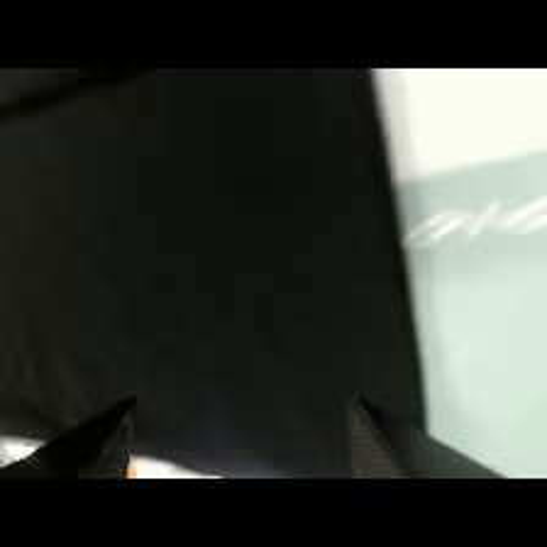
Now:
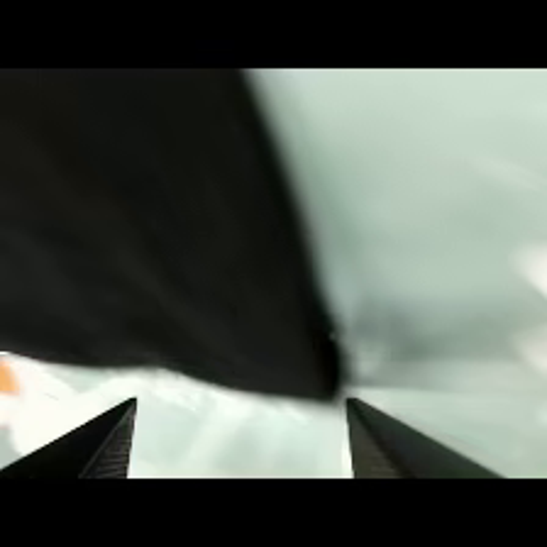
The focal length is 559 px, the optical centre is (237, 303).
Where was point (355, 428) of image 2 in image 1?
on the gripper
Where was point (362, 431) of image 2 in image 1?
on the gripper
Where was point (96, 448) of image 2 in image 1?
on the gripper
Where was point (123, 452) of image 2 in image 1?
on the gripper
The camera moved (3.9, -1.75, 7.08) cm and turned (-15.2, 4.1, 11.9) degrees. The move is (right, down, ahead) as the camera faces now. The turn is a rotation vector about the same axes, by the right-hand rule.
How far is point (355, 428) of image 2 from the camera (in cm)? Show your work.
Match in image 1: it moves with the camera, so can't triangulate
Estimated depth ≈ 18.4 cm
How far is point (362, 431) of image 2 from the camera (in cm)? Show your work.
Match in image 1: it moves with the camera, so can't triangulate
Estimated depth ≈ 17.6 cm
